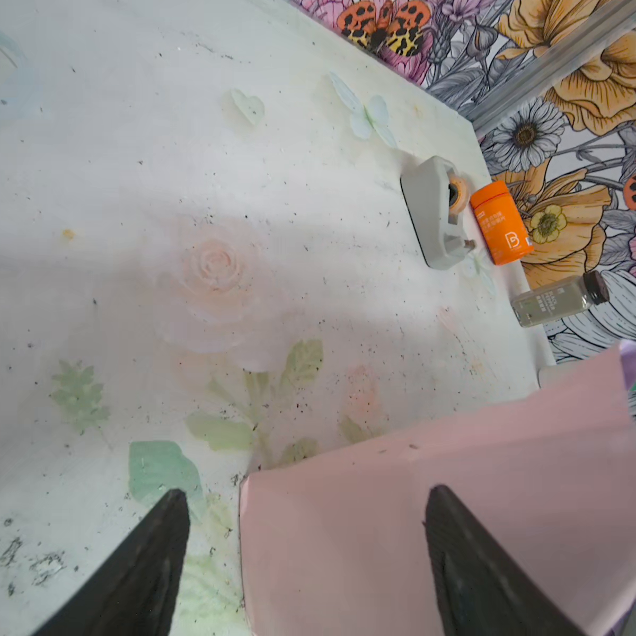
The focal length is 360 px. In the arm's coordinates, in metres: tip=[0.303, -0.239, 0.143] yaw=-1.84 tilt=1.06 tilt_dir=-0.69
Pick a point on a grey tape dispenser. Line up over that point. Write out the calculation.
Grey tape dispenser: at (435, 215)
Spot straight below the gripper: (160, 504)
Gap right in the image: about 0.251 m
Gap up in the image: about 0.275 m
Image right, in the arm's axes = (cos(yaw), sin(yaw)) = (cos(-1.84), sin(-1.84)) = (-0.266, -0.964)
Image up, in the arm's axes = (-sin(yaw), cos(yaw)) = (0.964, -0.266)
Move = gap right * image right + gap up * image up = 0.251 * (-0.266, -0.964) + 0.275 * (0.964, -0.266) = (0.198, -0.315) m
Target = tip + move = (0.303, -0.239) + (0.198, -0.315) = (0.501, -0.554) m
Distance to move = sqrt(0.198^2 + (-0.315)^2) = 0.372 m
Lined up to begin with (within 0.02 m)? 0.372 >= 0.02, so no
